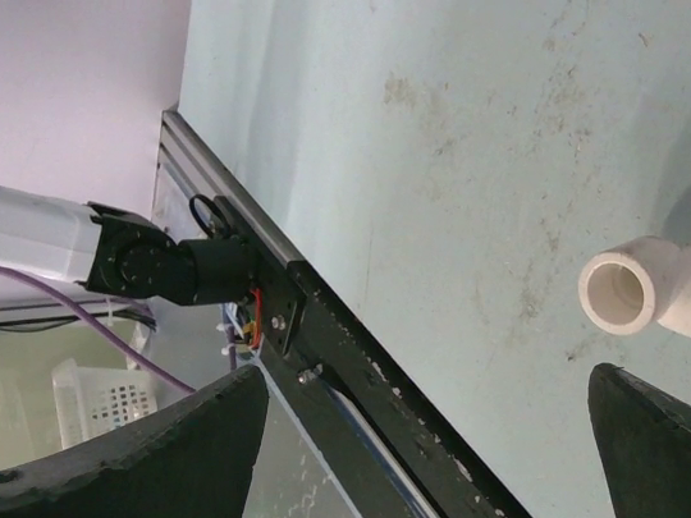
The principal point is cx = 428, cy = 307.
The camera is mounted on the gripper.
Question: Please determine the vector pointing from the gripper's fingertips to the white fitting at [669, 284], with components in centimeters along the camera axes (x right, y up, z backward).
Answer: (9.0, 2.7, -5.4)

